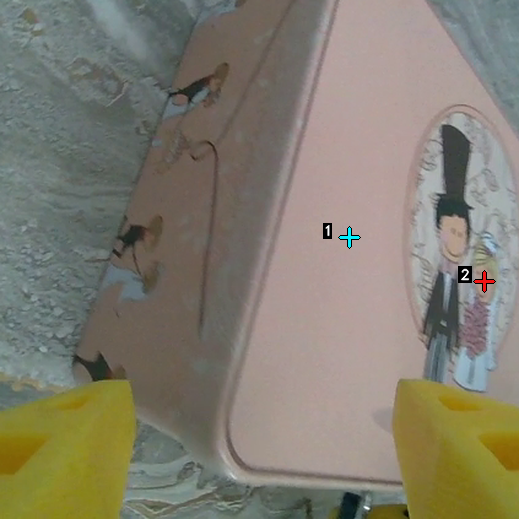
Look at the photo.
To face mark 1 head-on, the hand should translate 26 mm right and 5 mm up.
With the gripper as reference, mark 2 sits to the right.
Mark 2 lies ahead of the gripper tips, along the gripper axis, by 116 mm.
